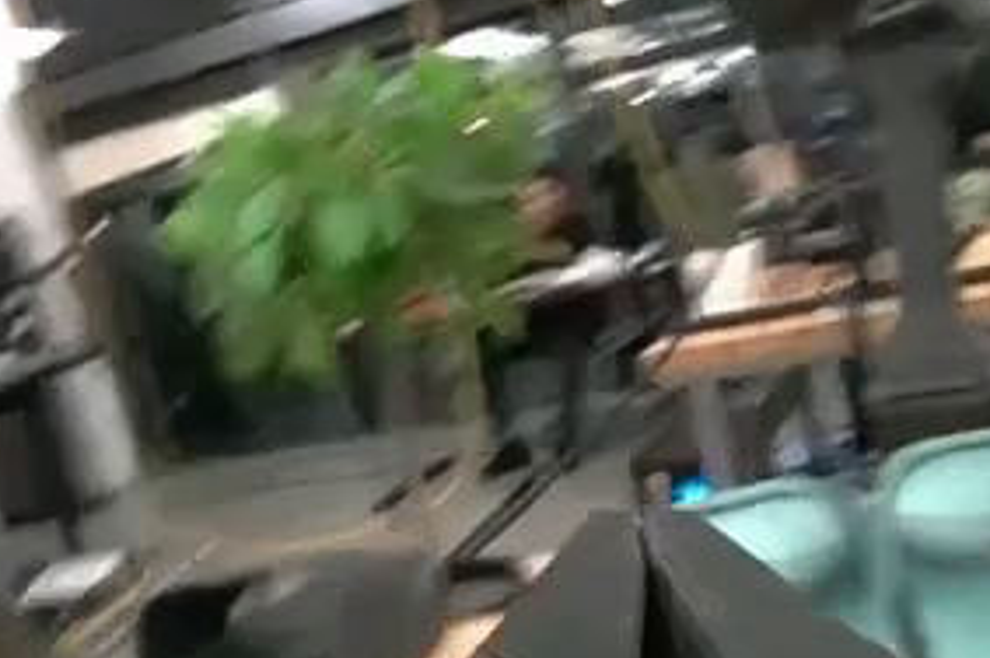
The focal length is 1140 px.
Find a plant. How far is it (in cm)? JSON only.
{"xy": [341, 229], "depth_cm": 56.4}
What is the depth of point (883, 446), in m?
0.742
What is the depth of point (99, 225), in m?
5.205
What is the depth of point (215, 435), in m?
5.419
